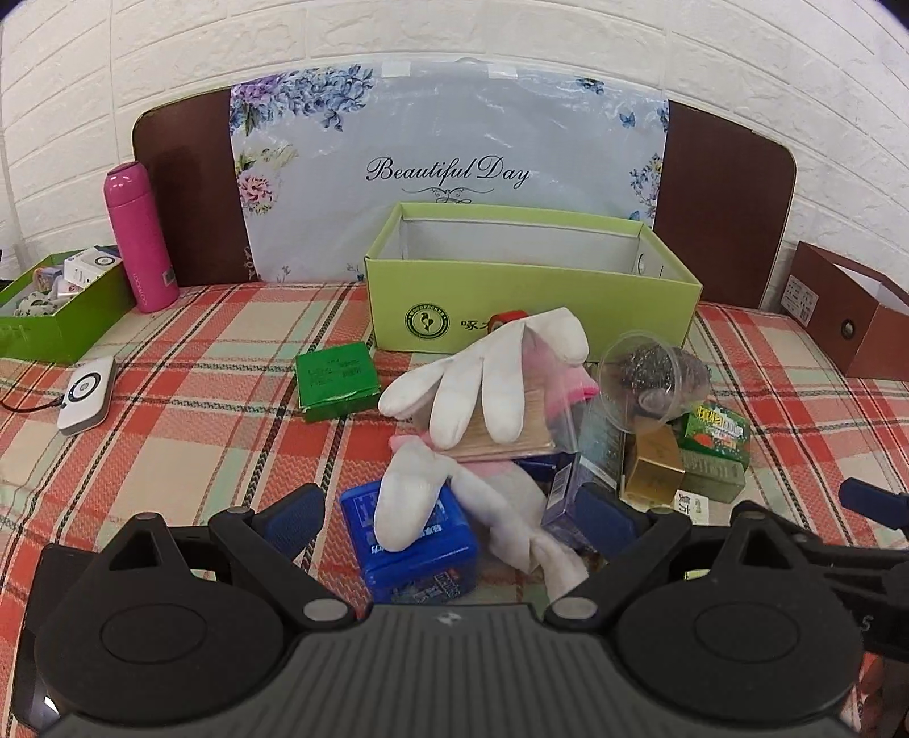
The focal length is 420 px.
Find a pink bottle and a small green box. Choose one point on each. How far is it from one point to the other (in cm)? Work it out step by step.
Pink bottle: at (130, 208), depth ≈ 36.1 cm
Small green box: at (336, 380), depth ≈ 31.2 cm
Difference across the image ≈ 35.4 cm
Depth difference = 36.1 - 31.2 = 4.9 cm
Distance = √(difference across the image² + depth difference²) = √(35.4² + 4.9²) = 35.7 cm
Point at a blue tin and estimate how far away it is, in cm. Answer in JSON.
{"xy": [437, 570], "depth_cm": 17.5}
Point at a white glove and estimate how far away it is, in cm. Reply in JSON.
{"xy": [490, 362], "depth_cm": 26.8}
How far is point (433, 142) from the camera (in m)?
0.389
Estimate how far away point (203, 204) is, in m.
0.427
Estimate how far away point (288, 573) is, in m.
0.069
